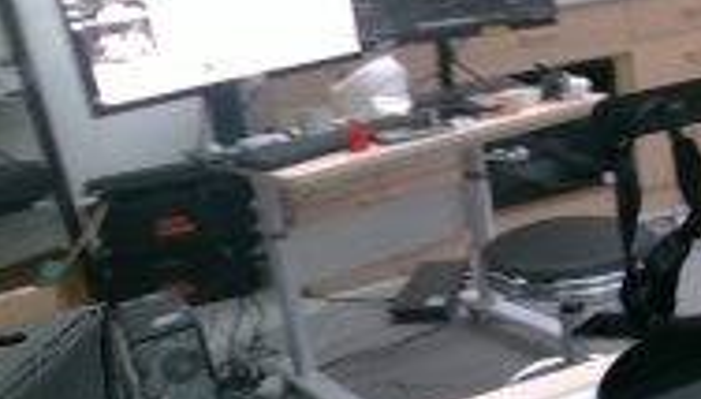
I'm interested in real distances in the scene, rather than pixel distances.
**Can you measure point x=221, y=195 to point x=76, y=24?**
1.28 m

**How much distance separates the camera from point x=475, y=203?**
2.13 m

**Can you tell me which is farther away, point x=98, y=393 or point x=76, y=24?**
point x=76, y=24

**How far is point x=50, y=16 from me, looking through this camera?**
2.91 m

